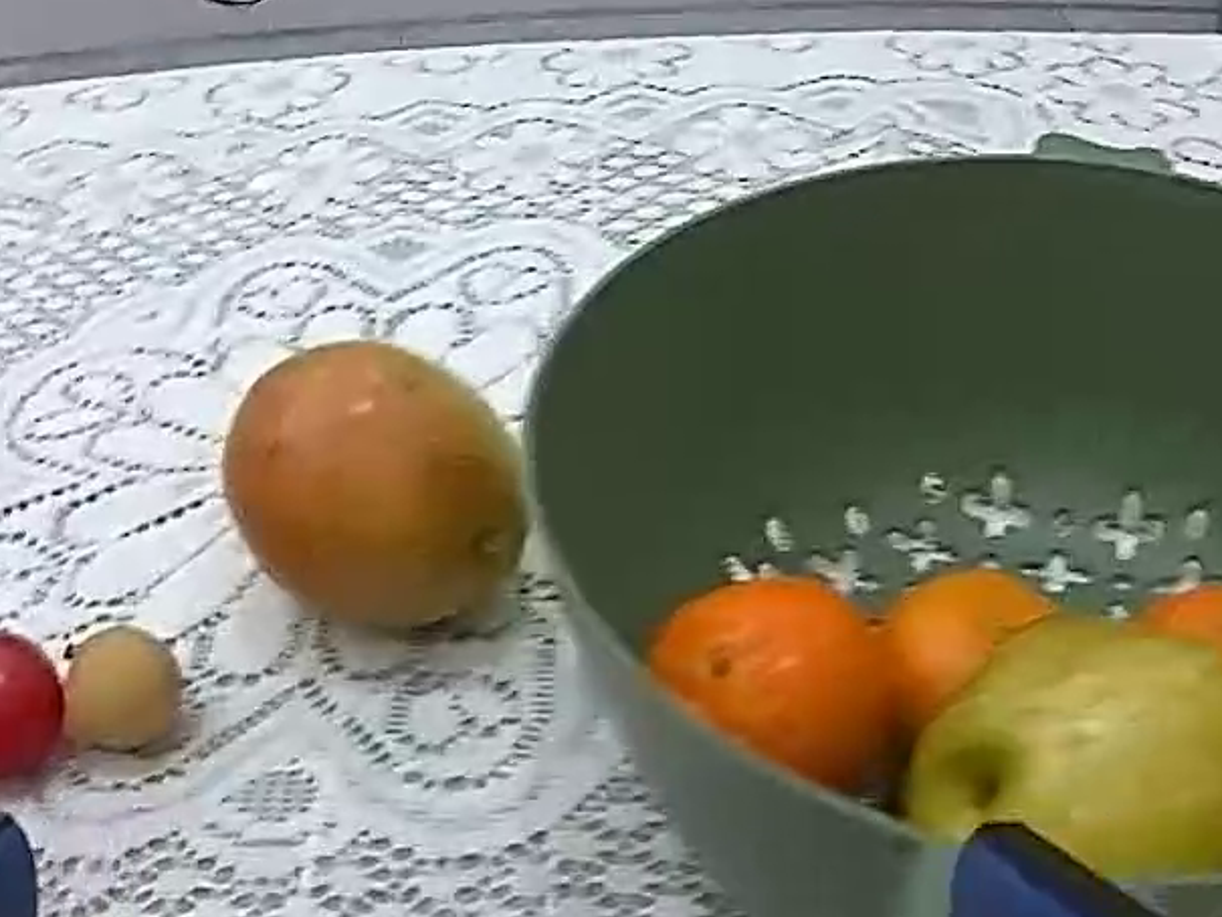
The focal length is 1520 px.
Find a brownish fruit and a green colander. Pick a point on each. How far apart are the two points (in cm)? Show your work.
Brownish fruit: at (370, 477), depth ≈ 30.9 cm
Green colander: at (1109, 378), depth ≈ 33.0 cm
Offset in the image plane ≈ 16.9 cm
Depth offset = 33.0 - 30.9 = 2.1 cm
Straight-line distance = √(offset in the image plane² + depth offset²) = √(16.9² + 2.1²) = 17.0 cm
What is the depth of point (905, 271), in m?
0.328
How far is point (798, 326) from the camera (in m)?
0.326
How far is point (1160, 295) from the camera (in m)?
0.316
